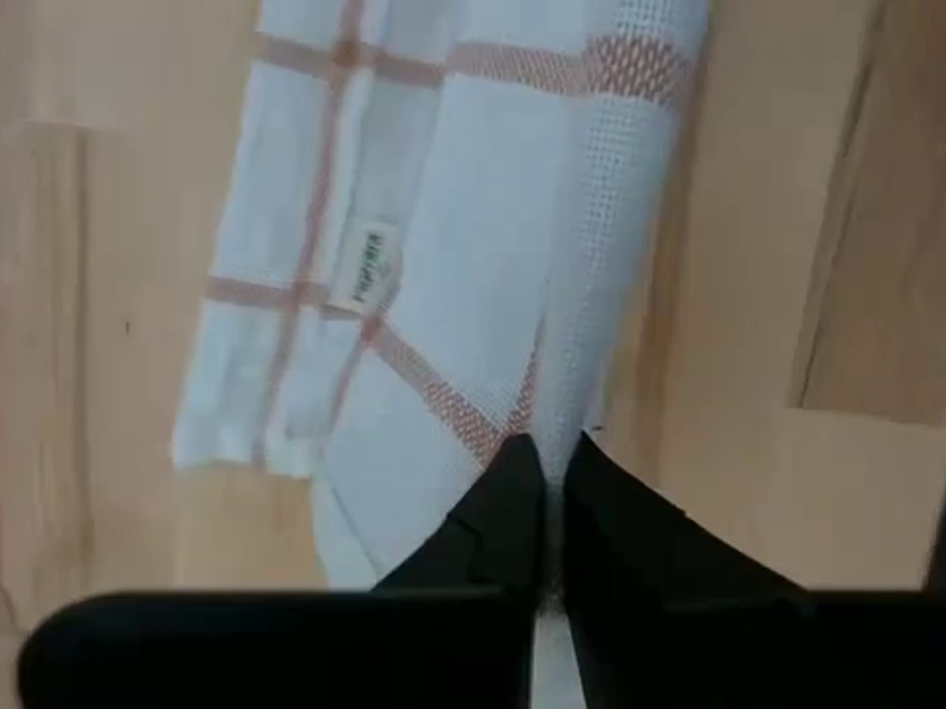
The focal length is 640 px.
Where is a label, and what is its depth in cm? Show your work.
Pixel: (371, 247)
Edge pixels: (357, 311), (377, 223)
Size in the image = √((377 − 357)² + (311 − 223)²) = 90 px
Physical size ≈ 2.6 cm
Distance from the camera = focal length × physical size / size in the image = 640 × 2.6 / 90 = 18.5 cm
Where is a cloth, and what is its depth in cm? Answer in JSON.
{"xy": [414, 197], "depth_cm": 17.3}
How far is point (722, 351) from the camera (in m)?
0.183
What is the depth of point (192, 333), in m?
0.187
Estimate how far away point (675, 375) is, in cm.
18.5
